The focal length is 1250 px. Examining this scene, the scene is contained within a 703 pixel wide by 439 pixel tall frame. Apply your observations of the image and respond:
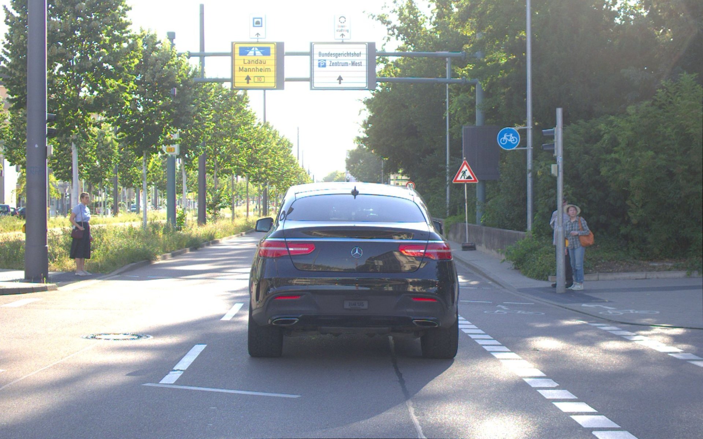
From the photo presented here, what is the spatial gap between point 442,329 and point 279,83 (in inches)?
1341

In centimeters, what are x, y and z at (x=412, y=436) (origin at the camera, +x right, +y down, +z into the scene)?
(40, 142, 807)

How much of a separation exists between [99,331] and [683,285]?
45.0 ft

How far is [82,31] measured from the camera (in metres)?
28.3

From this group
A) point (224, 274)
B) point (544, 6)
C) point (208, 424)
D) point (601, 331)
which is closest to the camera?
point (208, 424)

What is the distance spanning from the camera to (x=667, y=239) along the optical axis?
90.7 ft

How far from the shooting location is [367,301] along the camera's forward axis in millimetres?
10754

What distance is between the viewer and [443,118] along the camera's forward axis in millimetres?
63557

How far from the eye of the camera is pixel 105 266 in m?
27.0

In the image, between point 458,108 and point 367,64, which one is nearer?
point 367,64

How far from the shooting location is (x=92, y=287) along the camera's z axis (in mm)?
21935

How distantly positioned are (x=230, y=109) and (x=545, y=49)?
25.0 m

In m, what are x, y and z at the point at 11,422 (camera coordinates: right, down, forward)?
(-2.28, 1.39, 8.44)

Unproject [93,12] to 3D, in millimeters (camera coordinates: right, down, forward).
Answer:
(-5767, -4548, 28335)

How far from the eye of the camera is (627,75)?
112ft

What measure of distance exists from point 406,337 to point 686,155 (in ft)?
58.9

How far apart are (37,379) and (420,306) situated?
129 inches

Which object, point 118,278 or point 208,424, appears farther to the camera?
point 118,278

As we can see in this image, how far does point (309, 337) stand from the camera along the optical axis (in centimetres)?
1169

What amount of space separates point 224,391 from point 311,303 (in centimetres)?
115

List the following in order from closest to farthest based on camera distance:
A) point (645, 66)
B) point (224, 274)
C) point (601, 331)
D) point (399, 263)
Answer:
point (399, 263)
point (601, 331)
point (224, 274)
point (645, 66)

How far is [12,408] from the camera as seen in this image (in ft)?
29.6

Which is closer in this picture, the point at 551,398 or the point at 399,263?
the point at 551,398
